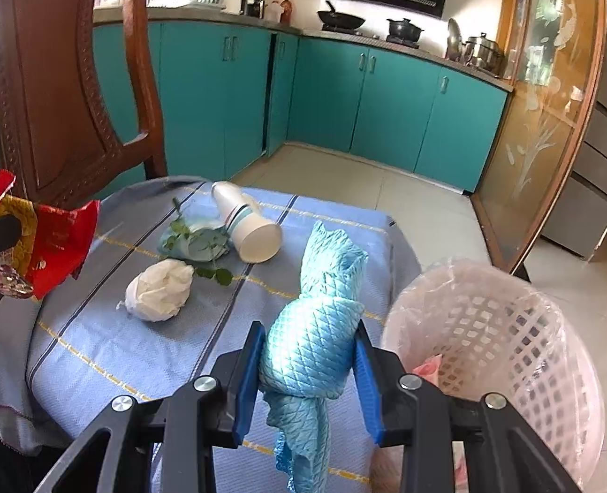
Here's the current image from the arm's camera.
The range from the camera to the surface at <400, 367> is 0.08 meters.
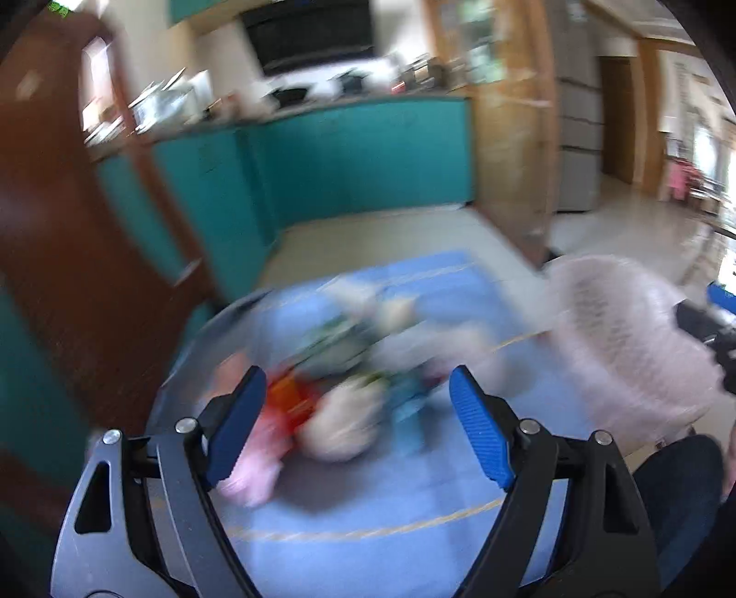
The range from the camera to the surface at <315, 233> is 1.67 meters.
